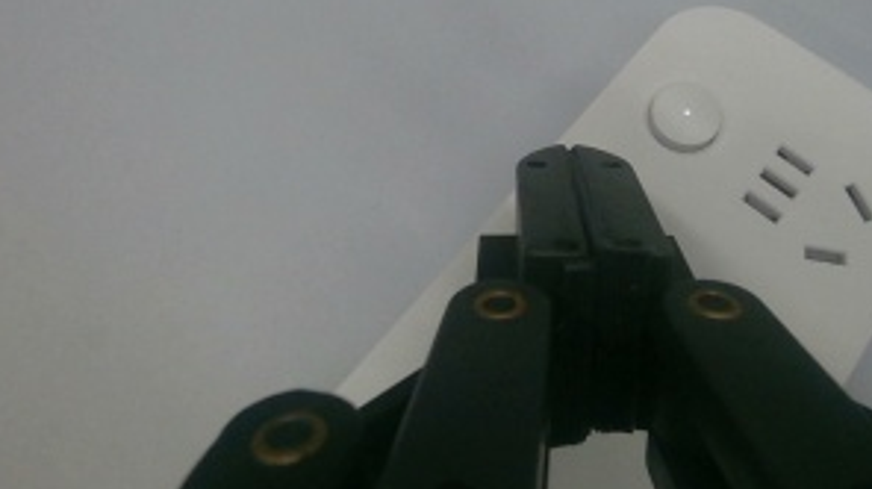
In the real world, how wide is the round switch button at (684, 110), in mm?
Maybe 14 mm.
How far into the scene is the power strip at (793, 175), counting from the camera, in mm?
I'd estimate 124 mm.
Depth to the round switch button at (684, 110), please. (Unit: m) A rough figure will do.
Looks like 0.13 m.
